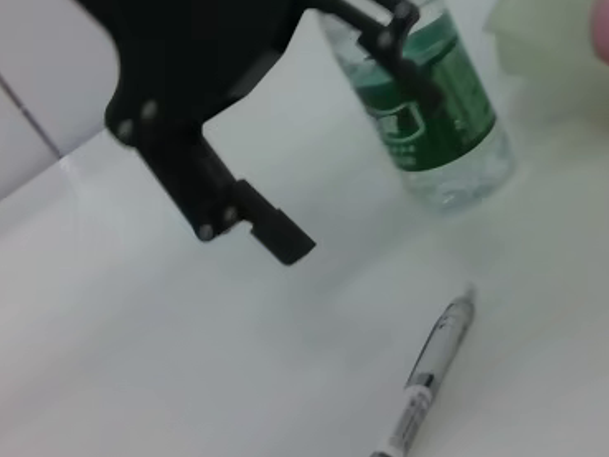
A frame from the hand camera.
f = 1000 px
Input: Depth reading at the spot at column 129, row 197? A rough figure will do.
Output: 0.75 meters
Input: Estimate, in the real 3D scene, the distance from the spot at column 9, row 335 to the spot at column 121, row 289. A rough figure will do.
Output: 0.08 meters
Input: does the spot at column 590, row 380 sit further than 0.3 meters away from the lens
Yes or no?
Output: Yes
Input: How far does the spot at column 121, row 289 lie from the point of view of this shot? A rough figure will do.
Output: 0.64 meters
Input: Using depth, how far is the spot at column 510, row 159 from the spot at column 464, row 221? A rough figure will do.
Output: 0.04 meters
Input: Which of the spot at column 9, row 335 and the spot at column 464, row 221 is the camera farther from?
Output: The spot at column 9, row 335
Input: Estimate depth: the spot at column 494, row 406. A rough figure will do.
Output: 0.39 meters
